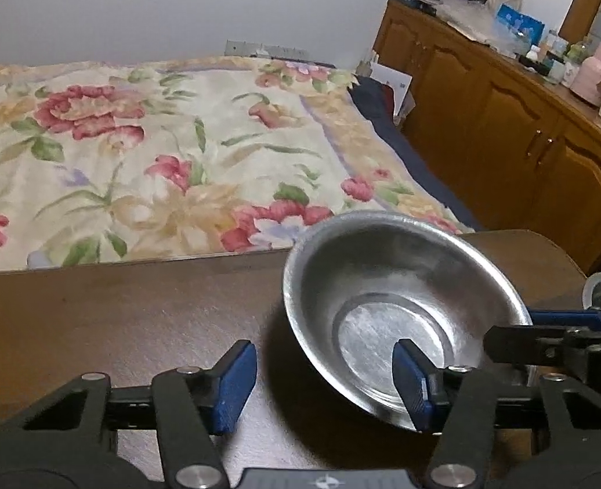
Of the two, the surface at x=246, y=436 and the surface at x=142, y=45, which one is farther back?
the surface at x=142, y=45

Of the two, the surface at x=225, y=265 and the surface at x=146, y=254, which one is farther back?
the surface at x=146, y=254

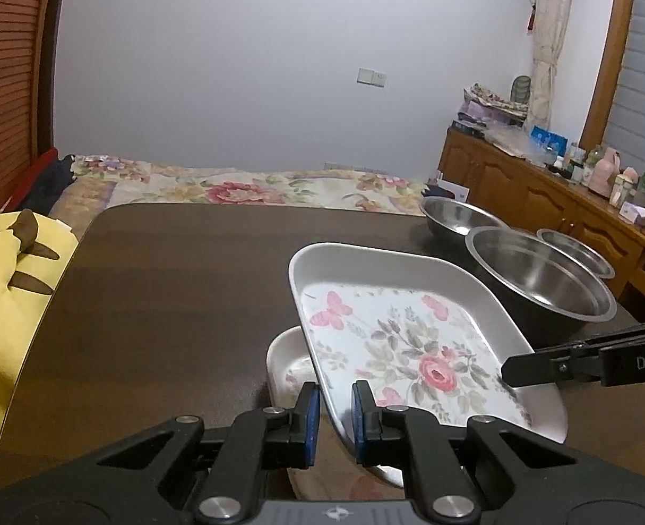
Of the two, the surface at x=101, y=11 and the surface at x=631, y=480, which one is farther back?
the surface at x=101, y=11

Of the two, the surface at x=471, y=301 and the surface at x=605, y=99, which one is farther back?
the surface at x=605, y=99

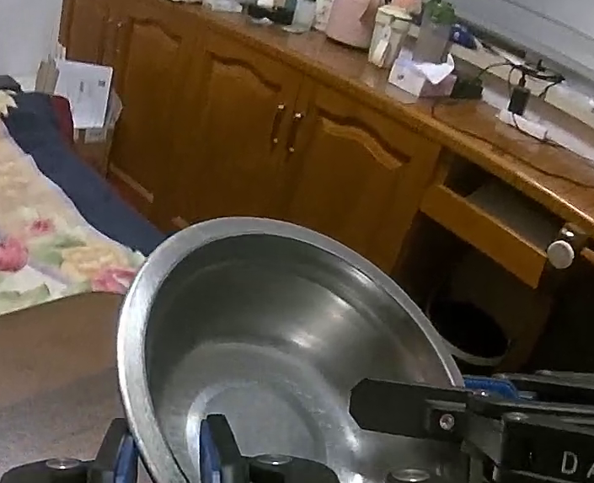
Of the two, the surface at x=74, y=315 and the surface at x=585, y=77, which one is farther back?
the surface at x=585, y=77

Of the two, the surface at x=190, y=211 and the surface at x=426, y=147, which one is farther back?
the surface at x=190, y=211

